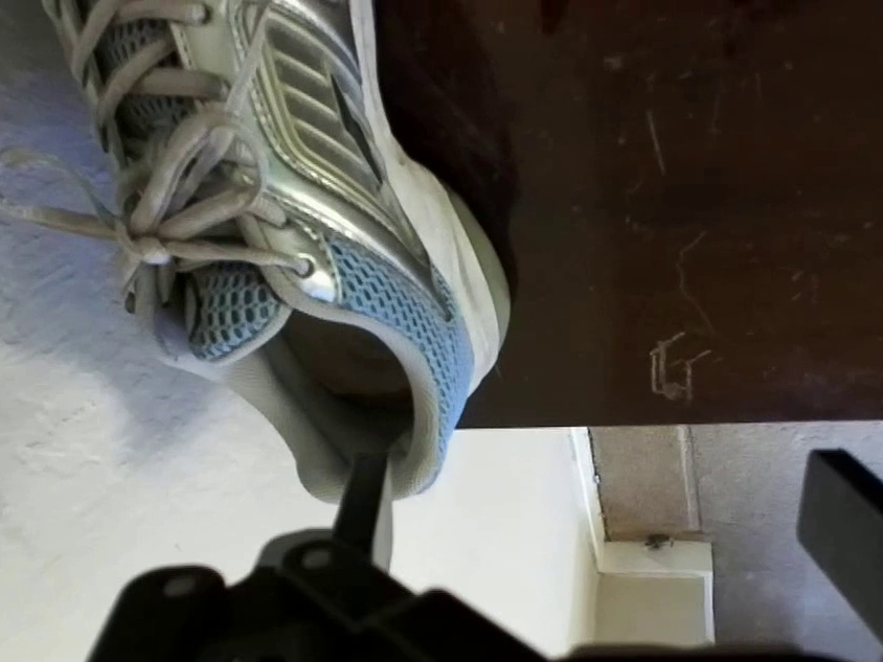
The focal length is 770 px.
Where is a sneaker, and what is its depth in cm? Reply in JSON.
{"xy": [315, 289], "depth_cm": 19.7}
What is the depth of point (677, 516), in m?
1.585
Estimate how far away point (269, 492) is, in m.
0.410
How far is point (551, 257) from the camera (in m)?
0.303
